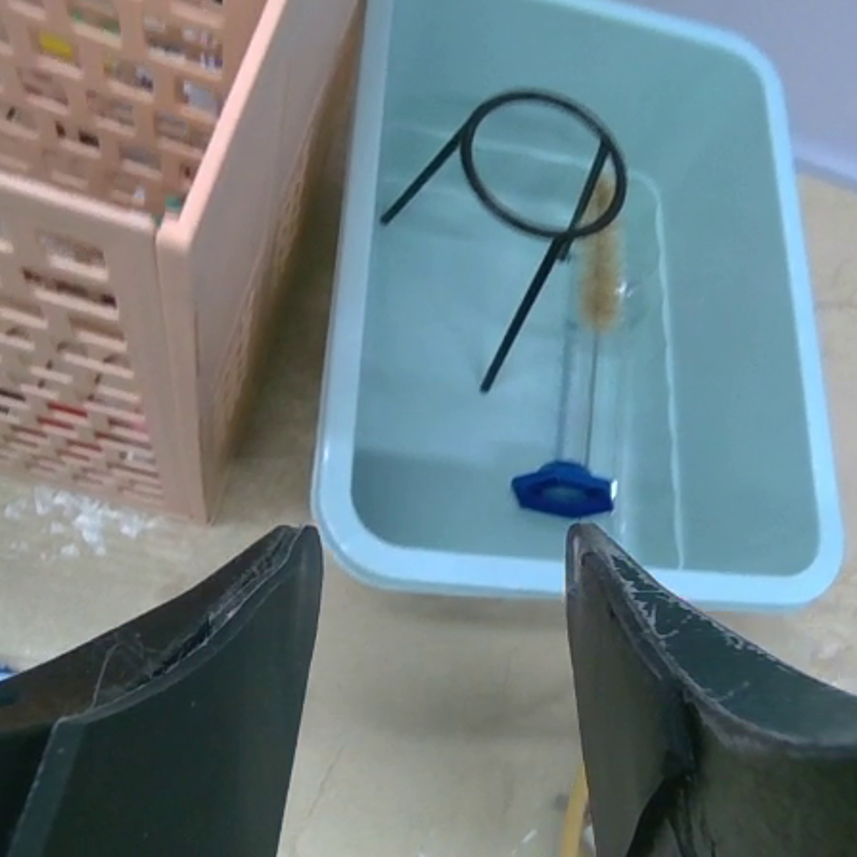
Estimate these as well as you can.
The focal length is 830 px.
Taken left-right from the claw, the orange lattice basket rack located at (x=43, y=225) is located 3.2 inches to the left.
I need to move sideways to line up with the teal bin located at (x=792, y=321), and the move is 5.8 inches to the right.
Measured along the approach axis, the fingertips are short of the orange lattice basket rack located at (x=43, y=225) by 2.3 inches.
